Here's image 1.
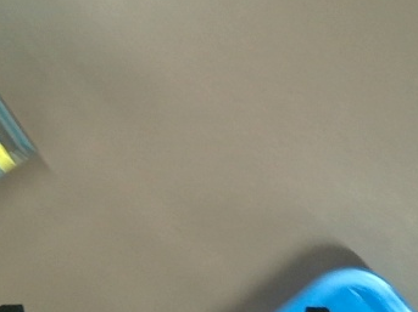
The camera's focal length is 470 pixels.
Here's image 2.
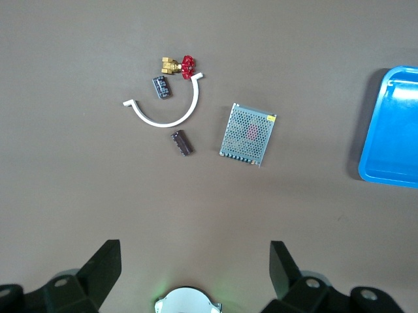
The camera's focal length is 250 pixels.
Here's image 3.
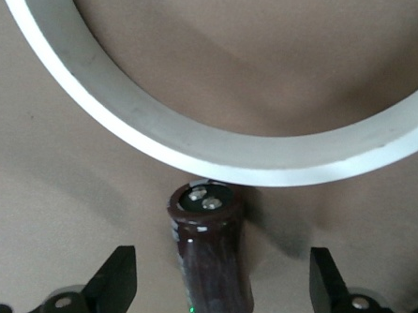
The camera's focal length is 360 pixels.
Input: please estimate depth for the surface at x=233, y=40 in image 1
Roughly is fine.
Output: about 358mm
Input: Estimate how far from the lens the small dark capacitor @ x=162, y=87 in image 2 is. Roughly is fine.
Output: about 582mm
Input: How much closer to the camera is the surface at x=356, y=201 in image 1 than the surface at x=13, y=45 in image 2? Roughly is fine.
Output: 226mm
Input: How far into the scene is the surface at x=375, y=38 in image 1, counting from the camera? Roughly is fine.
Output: about 358mm
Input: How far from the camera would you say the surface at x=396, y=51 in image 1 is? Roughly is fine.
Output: about 359mm
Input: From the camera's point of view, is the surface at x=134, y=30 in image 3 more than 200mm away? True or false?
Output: false
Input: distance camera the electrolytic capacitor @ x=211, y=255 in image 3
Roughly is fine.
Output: about 144mm
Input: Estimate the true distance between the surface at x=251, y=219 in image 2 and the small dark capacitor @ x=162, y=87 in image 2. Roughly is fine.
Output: about 400mm
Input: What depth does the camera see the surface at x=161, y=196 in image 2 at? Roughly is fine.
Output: about 667mm
